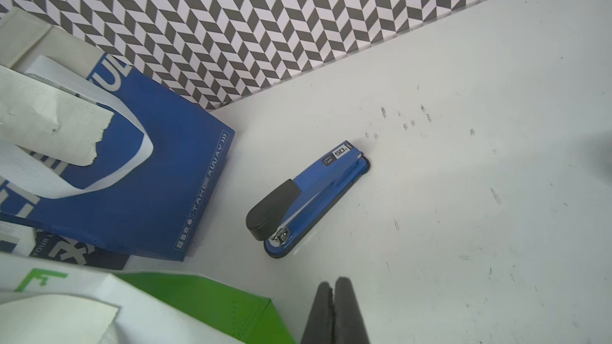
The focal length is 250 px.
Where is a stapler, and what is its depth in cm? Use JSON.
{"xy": [294, 206], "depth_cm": 26.2}
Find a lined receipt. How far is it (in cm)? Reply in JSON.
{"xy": [17, 99], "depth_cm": 26.9}
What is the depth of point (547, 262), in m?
0.203
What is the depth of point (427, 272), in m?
0.229
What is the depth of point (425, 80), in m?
0.375
